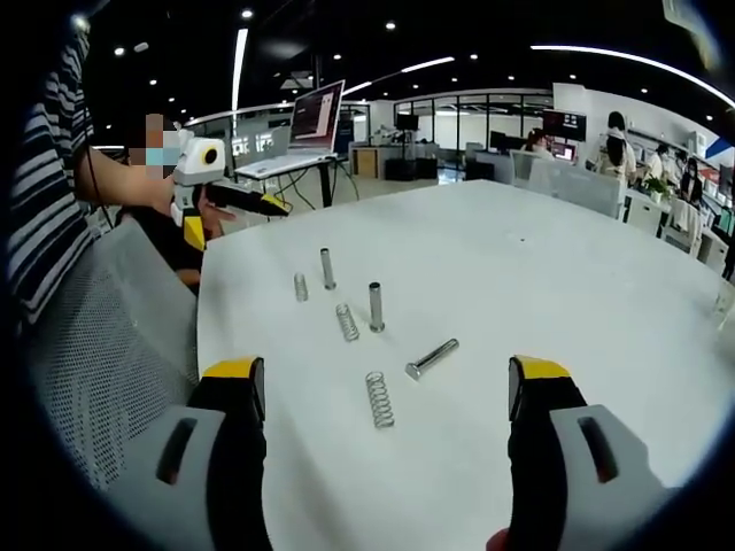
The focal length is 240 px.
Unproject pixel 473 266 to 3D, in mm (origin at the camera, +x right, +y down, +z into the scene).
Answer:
(165, 2, 397)

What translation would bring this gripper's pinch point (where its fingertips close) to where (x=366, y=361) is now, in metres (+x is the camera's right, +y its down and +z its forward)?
(-0.015, 0.032, 0.101)

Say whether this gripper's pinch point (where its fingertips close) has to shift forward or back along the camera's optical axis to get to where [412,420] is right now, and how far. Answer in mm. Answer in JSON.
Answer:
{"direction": "forward", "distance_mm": 39}

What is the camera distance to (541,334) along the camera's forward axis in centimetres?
23.4

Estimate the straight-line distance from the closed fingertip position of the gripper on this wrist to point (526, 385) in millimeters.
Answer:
77

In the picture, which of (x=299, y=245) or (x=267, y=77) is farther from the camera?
(x=267, y=77)

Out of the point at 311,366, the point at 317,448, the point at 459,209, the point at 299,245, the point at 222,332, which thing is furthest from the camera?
the point at 459,209

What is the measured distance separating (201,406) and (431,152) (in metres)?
5.64

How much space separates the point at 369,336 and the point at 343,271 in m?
0.16

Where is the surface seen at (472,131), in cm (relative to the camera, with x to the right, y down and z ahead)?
(212.8, -301.6, 458.7)

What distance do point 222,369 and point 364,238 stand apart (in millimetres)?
464

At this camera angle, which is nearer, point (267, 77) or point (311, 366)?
point (311, 366)

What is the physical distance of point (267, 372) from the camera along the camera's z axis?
209 millimetres

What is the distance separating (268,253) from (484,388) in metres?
0.46

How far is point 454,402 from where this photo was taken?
0.18 m

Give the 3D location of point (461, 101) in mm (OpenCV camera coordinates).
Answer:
(1942, -3828, 4507)

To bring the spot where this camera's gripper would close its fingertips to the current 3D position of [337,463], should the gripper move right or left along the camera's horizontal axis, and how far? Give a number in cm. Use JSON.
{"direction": "left", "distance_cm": 3.4}

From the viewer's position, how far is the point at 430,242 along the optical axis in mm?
500

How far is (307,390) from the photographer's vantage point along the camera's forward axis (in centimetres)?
19.3

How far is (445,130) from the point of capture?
491.1 centimetres

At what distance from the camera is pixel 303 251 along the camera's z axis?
1.561 feet

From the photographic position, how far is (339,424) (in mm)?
163

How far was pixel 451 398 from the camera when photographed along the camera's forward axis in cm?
18.0

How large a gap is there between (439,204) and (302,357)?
2.288 feet

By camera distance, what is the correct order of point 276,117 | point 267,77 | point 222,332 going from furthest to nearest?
point 276,117
point 267,77
point 222,332

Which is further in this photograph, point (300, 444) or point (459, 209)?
point (459, 209)

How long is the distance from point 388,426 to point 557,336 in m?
0.22
